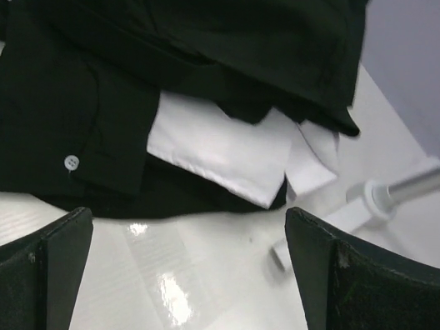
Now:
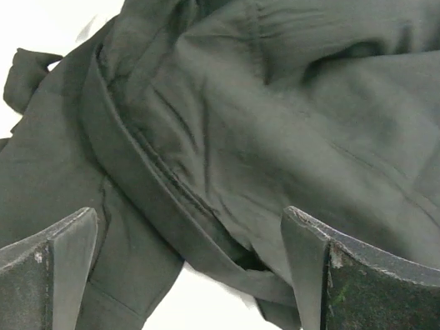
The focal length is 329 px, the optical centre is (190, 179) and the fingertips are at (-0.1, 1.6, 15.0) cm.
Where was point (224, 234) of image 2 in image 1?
[177, 51]
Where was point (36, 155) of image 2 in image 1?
[28, 52]
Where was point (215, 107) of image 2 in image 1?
out of view
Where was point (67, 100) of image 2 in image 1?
[33, 12]
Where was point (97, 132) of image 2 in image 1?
[65, 21]
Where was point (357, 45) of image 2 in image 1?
out of view
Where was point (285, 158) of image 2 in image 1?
out of view
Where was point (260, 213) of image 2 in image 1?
[198, 32]
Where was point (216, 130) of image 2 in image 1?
out of view
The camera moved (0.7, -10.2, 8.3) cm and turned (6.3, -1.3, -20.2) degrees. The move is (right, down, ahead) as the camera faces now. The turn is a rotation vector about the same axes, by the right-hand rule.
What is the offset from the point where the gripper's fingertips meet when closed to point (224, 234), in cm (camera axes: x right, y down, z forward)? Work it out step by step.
Same point in image 1: (177, 51)
Lens distortion: small
With the camera's turn undone = (177, 51) rotated by (-6.3, 1.3, 20.2) degrees = (222, 95)
Disparity in y = 95 - 234 = -139 px
Pixels from centre = 95 - 179 = -84 px
Depth = (focal length · move down - pixels from centre · move ahead) / disparity = (329 · (-10.2) - (-84) · 8.3) / (-139) = (-3355.8 - (-697.2)) / (-139) = -2658.6 / (-139) = 19.1 cm
Right of the camera = (x - centre x) · depth / focal length = (224 - 190) · 19.1 / 329 = 2.0 cm
Down from the camera = (y - centre y) · depth / focal length = (234 - 179) · 19.1 / 329 = 3.2 cm
From the fingertips = (right, down, depth) - fingertips = (2.0, 3.2, 19.1) - (-0.1, 1.6, 15.0) = (2.1, 1.6, 4.1) cm
Between the fingers? no
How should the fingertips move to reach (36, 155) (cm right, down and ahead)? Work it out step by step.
Same point in image 1: (28, 52)
Lens distortion: small
With the camera's turn undone = (28, 52) rotated by (-6.3, 1.3, 20.2) degrees = (88, 49)
Disparity in y = 49 - 155 = -106 px
Pixels from centre = 49 - 179 = -130 px
Depth = (focal length · move down - pixels from centre · move ahead) / disparity = (329 · (-10.2) - (-130) · 8.3) / (-106) = (-3355.8 - (-1079)) / (-106) = -2276.8 / (-106) = 21.5 cm
Right of the camera = (x - centre x) · depth / focal length = (36 - 190) · 21.5 / 329 = -10.1 cm
Down from the camera = (y - centre y) · depth / focal length = (155 - 179) · 21.5 / 329 = -1.6 cm
From the fingertips = (right, down, depth) - fingertips = (-10.1, -1.6, 21.5) - (-0.1, 1.6, 15.0) = (-10.0, -3.2, 6.5) cm
Between the fingers? no
